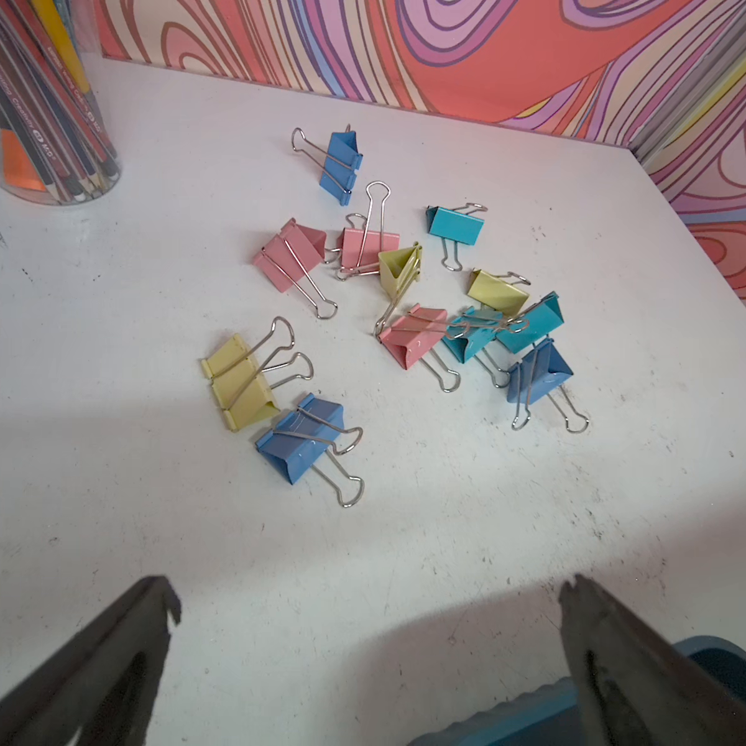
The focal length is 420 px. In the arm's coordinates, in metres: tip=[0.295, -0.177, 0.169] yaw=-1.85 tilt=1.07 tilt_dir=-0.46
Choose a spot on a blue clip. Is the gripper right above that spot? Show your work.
Blue clip: at (303, 436)
Going straight down, the gripper lands at: (267, 632)
Error right in the image ≈ 0.006 m
Error up in the image ≈ 0.094 m
Image right, in the arm's axes = (cos(yaw), sin(yaw)) = (cos(-1.85), sin(-1.85)) = (-0.276, -0.961)
Image up, in the arm's axes = (-sin(yaw), cos(yaw)) = (0.961, -0.276)
Move = error right × image right + error up × image up = 0.006 × (-0.276, -0.961) + 0.094 × (0.961, -0.276) = (0.089, -0.032) m
Goal = tip + move = (0.295, -0.177) + (0.089, -0.032) = (0.384, -0.209) m
Distance to move = √(0.089² + (-0.032)²) = 0.095 m
Lined up (within 0.02 m)? 0.095 ≥ 0.02, so no
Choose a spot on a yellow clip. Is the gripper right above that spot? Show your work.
Yellow clip: at (239, 380)
Going straight down, the gripper lands at: (267, 632)
Error right in the image ≈ -0.036 m
Error up in the image ≈ 0.128 m
Image right, in the arm's axes = (cos(yaw), sin(yaw)) = (cos(-1.85), sin(-1.85)) = (-0.276, -0.961)
Image up, in the arm's axes = (-sin(yaw), cos(yaw)) = (0.961, -0.276)
Move = error right × image right + error up × image up = -0.036 × (-0.276, -0.961) + 0.128 × (0.961, -0.276) = (0.133, -0.001) m
Goal = tip + move = (0.295, -0.177) + (0.133, -0.001) = (0.428, -0.178) m
Distance to move = √(0.133² + (-0.001)²) = 0.133 m
Lined up (within 0.02 m)? 0.133 ≥ 0.02, so no
